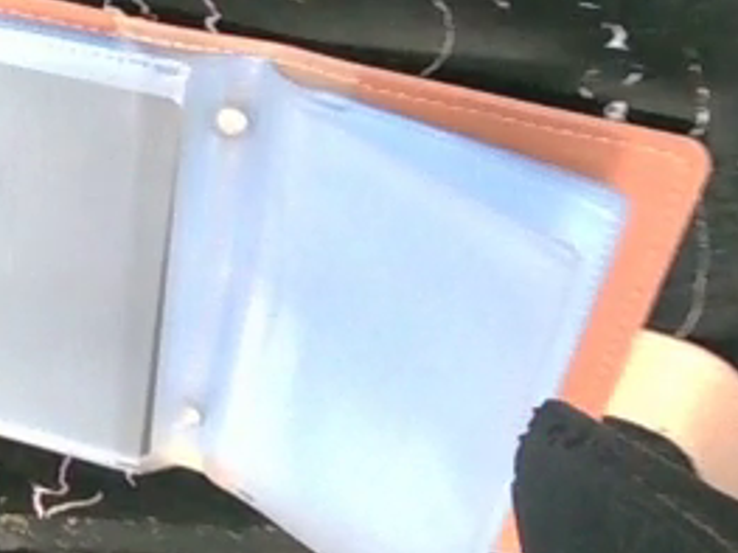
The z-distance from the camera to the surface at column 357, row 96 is 209 mm.
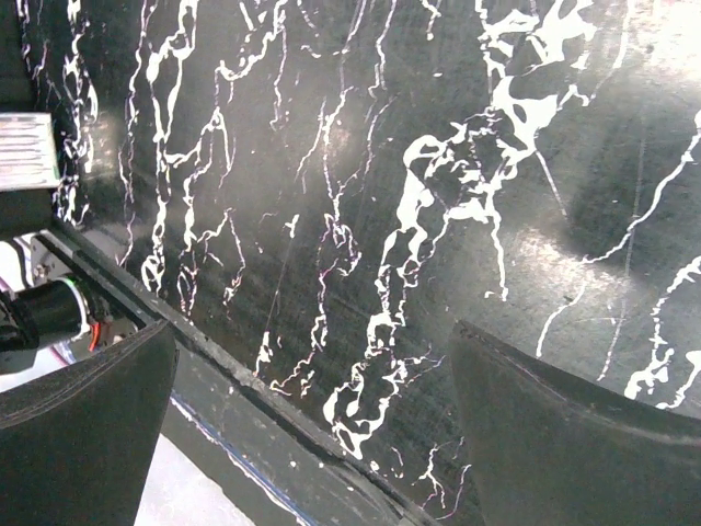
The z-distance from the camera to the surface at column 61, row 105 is 409 mm.
